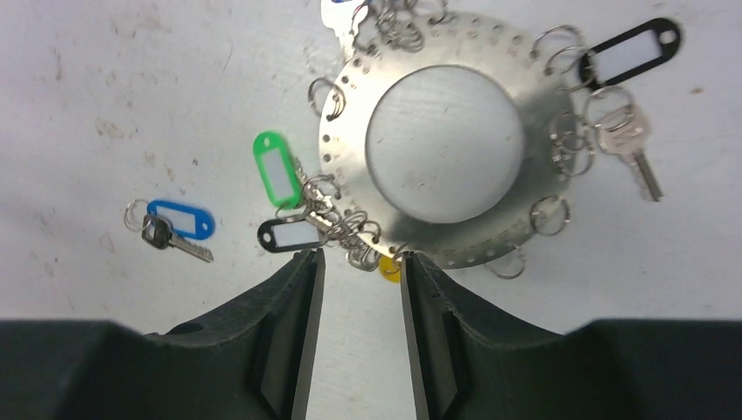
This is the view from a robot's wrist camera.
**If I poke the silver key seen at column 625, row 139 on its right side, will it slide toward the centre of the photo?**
yes

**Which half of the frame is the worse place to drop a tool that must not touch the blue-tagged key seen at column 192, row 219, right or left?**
left

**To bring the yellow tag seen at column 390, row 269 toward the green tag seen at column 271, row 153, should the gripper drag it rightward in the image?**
no

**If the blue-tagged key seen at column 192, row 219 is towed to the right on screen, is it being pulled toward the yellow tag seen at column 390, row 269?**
yes

